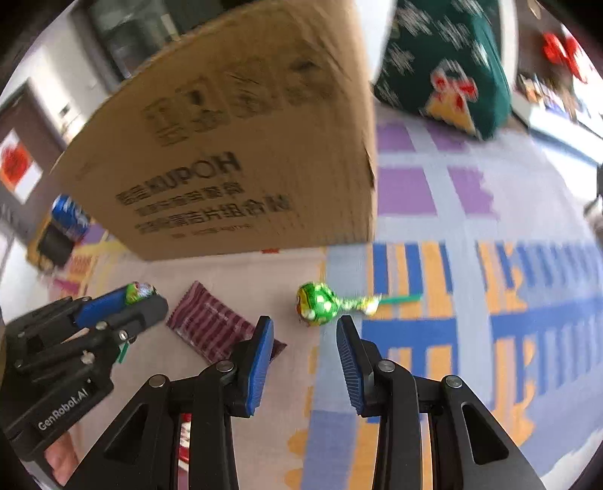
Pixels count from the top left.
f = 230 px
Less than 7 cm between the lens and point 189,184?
No.
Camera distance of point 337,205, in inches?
That's 4.4 in.
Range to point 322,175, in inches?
Roughly 3.7 in.
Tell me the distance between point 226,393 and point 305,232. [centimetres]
They're about 9.5 cm apart.
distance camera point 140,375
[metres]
0.145 m.
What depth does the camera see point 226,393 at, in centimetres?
It's roughly 6.6 cm from the lens.
